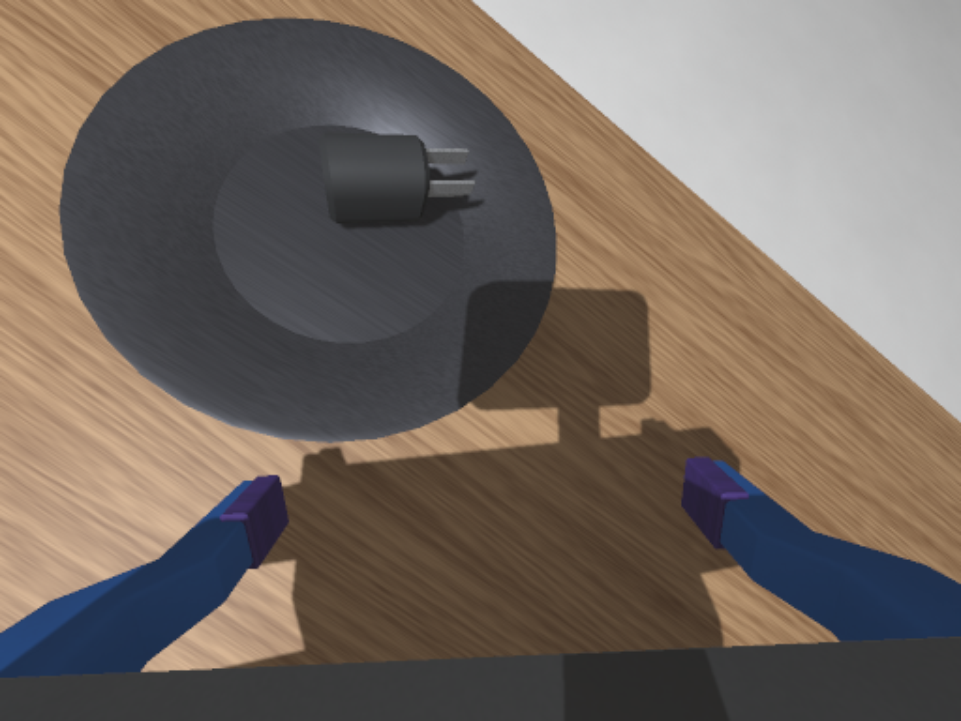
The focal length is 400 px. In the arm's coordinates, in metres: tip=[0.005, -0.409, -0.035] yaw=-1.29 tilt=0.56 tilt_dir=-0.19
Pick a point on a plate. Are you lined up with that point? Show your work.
Plate: pixel (261, 254)
Where the gripper would land: (452, 480)
Offset right in the image ~ -0.067 m
Offset up in the image ~ 0.082 m
Image right, in the arm's axes = (cos(yaw), sin(yaw)) = (cos(-1.29), sin(-1.29)) = (0.277, -0.961)
Image up, in the arm's axes = (-sin(yaw), cos(yaw)) = (0.961, 0.277)
Move = offset right * image right + offset up * image up = -0.067 * (0.277, -0.961) + 0.082 * (0.961, 0.277) = (0.060, 0.087) m
Target = tip + move = (0.005, -0.409) + (0.060, 0.087) = (0.065, -0.322) m
Length of the move = sqrt(0.060**2 + 0.087**2) = 0.106 m
Lined up (within 0.02 m)? 0.106 >= 0.02, so no
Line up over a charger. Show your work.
Charger: pixel (383, 177)
Where the gripper would land: (452, 480)
Offset right in the image ~ -0.026 m
Offset up in the image ~ 0.098 m
Image right, in the arm's axes = (cos(yaw), sin(yaw)) = (cos(-1.29), sin(-1.29)) = (0.277, -0.961)
Image up, in the arm's axes = (-sin(yaw), cos(yaw)) = (0.961, 0.277)
Move = offset right * image right + offset up * image up = -0.026 * (0.277, -0.961) + 0.098 * (0.961, 0.277) = (0.087, 0.052) m
Target = tip + move = (0.005, -0.409) + (0.087, 0.052) = (0.092, -0.357) m
Length of the move = sqrt(0.087**2 + 0.052**2) = 0.101 m
Lined up before moving (within 0.02 m)? 0.101 >= 0.02, so no
